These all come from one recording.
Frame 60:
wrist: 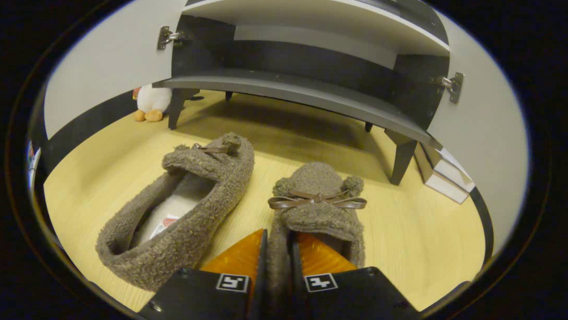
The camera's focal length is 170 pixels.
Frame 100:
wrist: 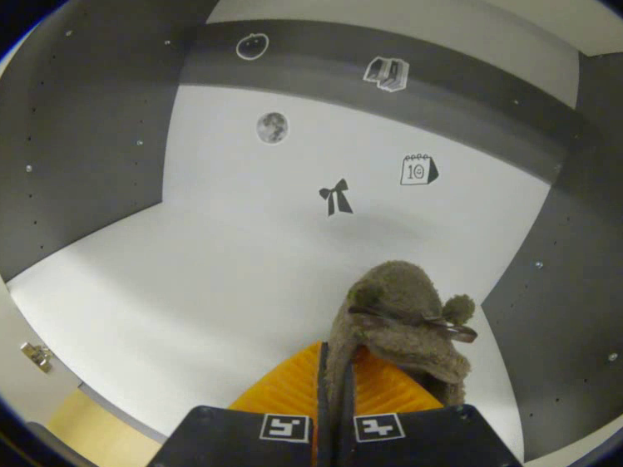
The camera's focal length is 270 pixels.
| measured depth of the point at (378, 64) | 22.0 cm |
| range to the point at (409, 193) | 27.3 cm |
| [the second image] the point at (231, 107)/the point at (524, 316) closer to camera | the point at (524, 316) |
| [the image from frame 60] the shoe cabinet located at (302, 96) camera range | 20.3 cm |
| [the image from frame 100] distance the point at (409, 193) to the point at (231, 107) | 24.0 cm |
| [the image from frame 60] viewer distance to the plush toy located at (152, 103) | 30.9 cm |
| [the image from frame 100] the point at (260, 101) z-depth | 27.0 cm |
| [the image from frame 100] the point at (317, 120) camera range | 26.6 cm |
